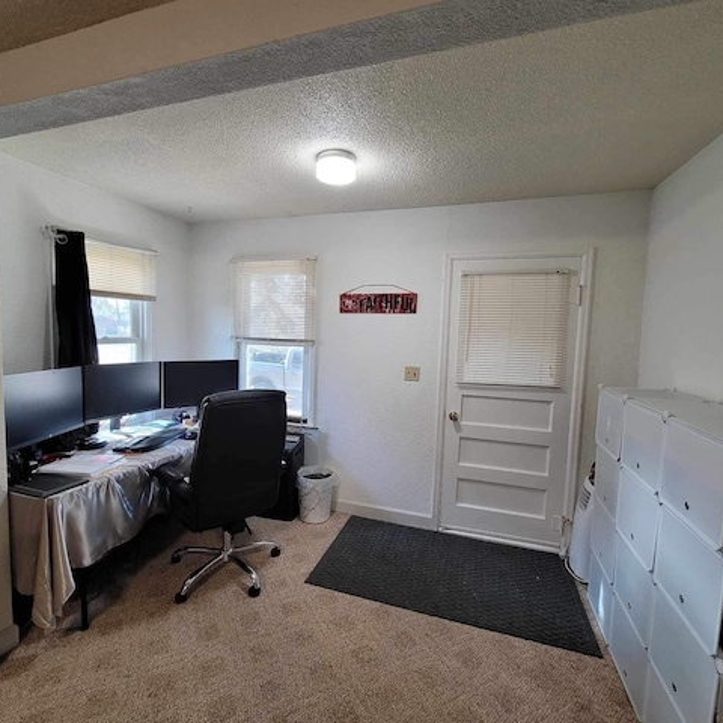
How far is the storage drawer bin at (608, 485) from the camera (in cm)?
197.0
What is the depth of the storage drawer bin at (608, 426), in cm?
195.3
